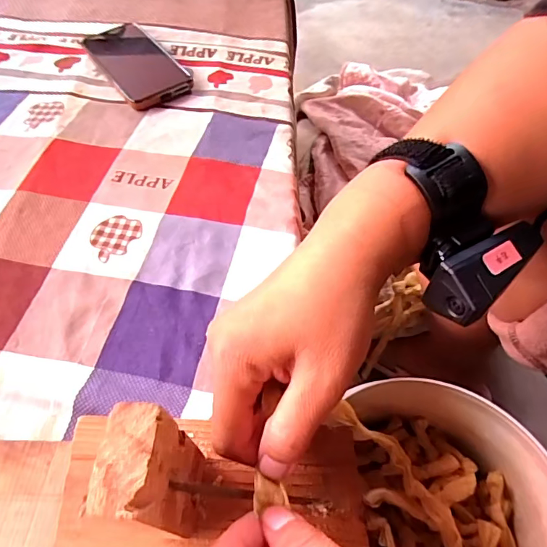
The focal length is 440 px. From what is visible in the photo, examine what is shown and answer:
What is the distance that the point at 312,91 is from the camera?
1027mm

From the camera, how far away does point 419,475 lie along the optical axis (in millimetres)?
464

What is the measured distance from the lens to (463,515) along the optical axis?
0.477 meters

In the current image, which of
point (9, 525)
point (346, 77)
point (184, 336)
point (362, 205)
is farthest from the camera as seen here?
point (346, 77)

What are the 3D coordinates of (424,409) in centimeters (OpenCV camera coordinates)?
(16.5, 14.8, 48.5)

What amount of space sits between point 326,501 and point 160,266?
0.224 metres

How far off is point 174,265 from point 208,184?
0.324ft

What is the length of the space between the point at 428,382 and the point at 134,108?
0.426 meters

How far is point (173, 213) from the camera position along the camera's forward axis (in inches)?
16.14

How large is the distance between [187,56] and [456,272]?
1.554ft

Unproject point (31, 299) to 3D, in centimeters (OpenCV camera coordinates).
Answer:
(-19.4, 2.1, 35.7)

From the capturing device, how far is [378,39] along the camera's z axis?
132.9 centimetres

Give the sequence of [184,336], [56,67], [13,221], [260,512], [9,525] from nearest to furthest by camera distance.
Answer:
1. [260,512]
2. [9,525]
3. [184,336]
4. [13,221]
5. [56,67]

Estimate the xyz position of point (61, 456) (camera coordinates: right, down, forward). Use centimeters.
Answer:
(-12.9, 11.2, 27.2)

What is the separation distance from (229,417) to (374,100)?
85.9 cm

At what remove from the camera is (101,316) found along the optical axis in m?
0.347

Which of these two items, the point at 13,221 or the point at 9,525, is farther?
the point at 13,221

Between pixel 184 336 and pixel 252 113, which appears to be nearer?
pixel 184 336

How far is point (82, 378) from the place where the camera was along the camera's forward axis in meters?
0.318

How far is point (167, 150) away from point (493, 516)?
505 mm

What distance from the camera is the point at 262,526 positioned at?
0.644 feet

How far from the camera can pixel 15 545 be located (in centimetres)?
24.7
